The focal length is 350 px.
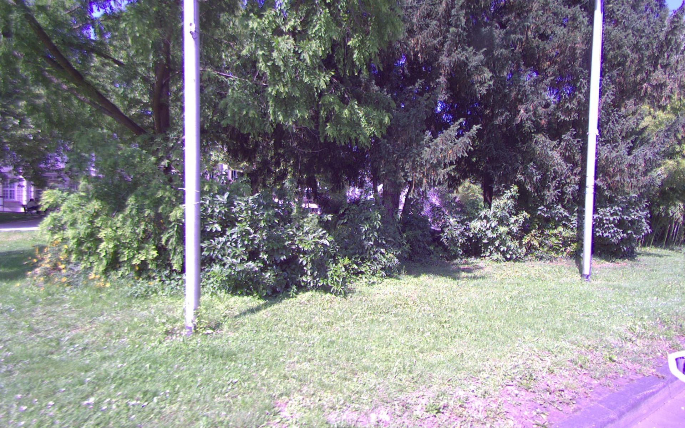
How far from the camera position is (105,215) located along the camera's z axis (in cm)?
516

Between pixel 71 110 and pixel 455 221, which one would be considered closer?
pixel 455 221

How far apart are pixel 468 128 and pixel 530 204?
5.90 metres

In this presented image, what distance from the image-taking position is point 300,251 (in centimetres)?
552

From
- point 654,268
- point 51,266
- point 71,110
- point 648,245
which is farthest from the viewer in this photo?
point 648,245

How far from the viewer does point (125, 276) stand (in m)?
5.24

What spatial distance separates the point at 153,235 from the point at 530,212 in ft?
31.9

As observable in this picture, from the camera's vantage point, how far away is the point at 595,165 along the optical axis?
29.8ft

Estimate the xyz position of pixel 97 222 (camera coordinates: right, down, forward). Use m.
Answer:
(-3.48, 0.07, 4.95)

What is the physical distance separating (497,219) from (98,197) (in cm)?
933

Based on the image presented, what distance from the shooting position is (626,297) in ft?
18.2

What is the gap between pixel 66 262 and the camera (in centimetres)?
528

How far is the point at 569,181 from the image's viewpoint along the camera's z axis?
9.54m

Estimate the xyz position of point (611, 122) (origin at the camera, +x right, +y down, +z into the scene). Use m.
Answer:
(7.33, -2.49, 9.67)

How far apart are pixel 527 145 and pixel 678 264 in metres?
4.86

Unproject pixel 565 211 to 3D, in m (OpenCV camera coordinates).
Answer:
(6.15, -0.13, 9.82)

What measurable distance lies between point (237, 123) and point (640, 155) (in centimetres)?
1015

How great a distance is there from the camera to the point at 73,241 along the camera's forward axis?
521 centimetres

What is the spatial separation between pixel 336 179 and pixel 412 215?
288 centimetres

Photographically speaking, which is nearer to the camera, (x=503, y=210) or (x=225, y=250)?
(x=225, y=250)

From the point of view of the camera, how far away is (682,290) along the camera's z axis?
6123 mm

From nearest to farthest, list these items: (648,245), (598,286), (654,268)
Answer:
1. (598,286)
2. (654,268)
3. (648,245)

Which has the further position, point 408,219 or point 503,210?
point 408,219
